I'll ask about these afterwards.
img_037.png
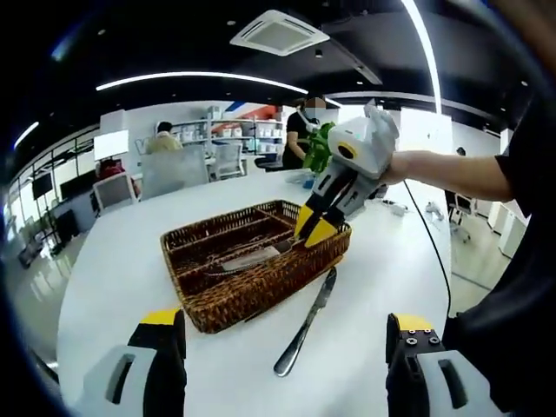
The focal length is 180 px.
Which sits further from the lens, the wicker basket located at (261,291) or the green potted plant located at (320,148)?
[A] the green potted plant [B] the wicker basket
[A] the green potted plant
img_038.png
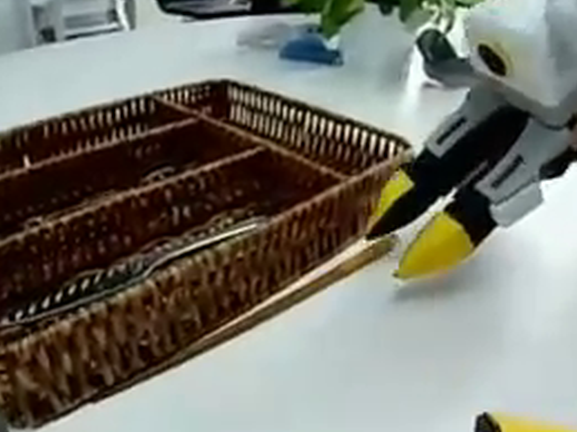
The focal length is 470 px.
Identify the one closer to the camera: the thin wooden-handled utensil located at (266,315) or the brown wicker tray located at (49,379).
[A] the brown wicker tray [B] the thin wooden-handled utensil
[A] the brown wicker tray
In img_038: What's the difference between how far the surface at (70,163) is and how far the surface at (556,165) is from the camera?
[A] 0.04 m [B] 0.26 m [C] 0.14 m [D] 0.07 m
[D] 0.07 m
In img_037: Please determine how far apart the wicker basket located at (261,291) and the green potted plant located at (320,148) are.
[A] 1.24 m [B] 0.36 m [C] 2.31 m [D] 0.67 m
[D] 0.67 m
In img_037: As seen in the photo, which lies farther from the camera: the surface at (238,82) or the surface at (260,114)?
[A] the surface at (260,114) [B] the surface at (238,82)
[A] the surface at (260,114)
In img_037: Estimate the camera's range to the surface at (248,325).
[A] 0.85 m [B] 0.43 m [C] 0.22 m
[C] 0.22 m
